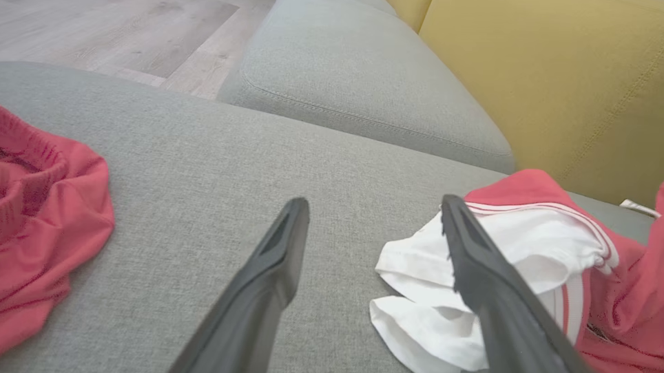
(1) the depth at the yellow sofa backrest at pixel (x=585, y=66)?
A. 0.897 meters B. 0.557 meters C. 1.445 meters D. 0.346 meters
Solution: B
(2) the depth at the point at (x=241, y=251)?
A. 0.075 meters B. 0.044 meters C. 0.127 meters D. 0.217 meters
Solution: D
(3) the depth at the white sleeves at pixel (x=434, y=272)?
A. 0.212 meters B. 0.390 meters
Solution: A
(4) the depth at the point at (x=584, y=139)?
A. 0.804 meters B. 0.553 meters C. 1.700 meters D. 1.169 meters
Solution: B
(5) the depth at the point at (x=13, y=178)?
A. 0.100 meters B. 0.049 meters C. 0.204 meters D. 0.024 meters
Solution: C
